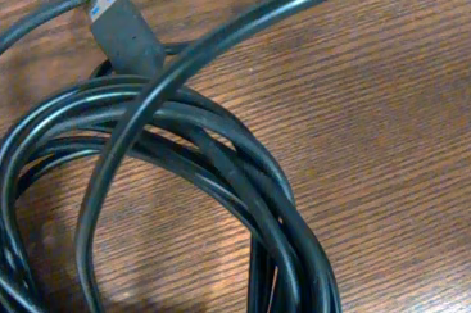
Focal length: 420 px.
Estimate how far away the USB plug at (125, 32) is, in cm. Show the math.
True size ≈ 1.5 cm
Opposite edges: (102, 49), (144, 20)
Size in the image = √((144 − 102)² + (49 − 20)²) = 51 px
Depth = focal length × true size ÷ size in the image = 420 × 1.5 ÷ 51 = 12.4 cm
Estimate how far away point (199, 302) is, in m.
0.134
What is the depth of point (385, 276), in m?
0.142
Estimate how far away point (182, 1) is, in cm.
13.4
